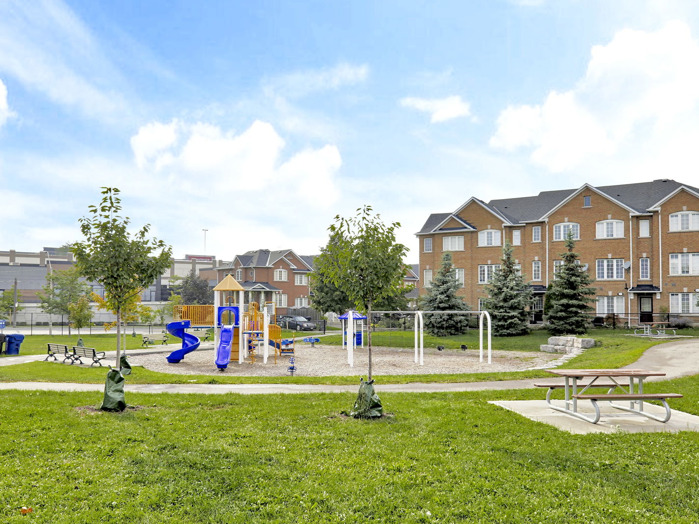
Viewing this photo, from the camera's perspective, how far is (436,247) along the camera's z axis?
47.3 meters

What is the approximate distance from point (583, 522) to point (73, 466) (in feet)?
21.8

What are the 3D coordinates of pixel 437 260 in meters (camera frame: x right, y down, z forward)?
(8.33, -0.15, 46.77)

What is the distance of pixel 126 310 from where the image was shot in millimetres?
27452

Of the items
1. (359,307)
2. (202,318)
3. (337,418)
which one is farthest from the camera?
(202,318)

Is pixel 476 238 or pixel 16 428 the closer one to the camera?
pixel 16 428

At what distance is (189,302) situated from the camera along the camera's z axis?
216 feet

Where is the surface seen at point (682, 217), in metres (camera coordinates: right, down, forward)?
(25.95, -3.50, 38.21)

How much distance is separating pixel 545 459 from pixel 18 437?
27.8ft

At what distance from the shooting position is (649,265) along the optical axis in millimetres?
39137

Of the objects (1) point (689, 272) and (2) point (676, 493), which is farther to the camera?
(1) point (689, 272)

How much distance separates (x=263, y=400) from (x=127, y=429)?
340 centimetres

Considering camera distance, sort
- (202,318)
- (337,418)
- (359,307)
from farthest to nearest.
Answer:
(202,318)
(359,307)
(337,418)

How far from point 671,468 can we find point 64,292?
156ft

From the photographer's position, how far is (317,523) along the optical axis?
5.33 metres

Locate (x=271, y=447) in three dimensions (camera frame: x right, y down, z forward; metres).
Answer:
(-1.24, 2.95, 7.84)

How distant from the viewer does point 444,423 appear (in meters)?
9.27

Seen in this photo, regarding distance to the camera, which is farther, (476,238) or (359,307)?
(476,238)

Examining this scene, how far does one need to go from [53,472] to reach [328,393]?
7.05 m

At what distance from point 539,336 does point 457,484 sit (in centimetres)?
3039

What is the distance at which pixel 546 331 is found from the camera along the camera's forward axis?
37.0 metres

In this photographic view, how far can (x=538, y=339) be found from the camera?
3233 cm

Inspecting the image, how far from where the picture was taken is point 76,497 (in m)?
6.00
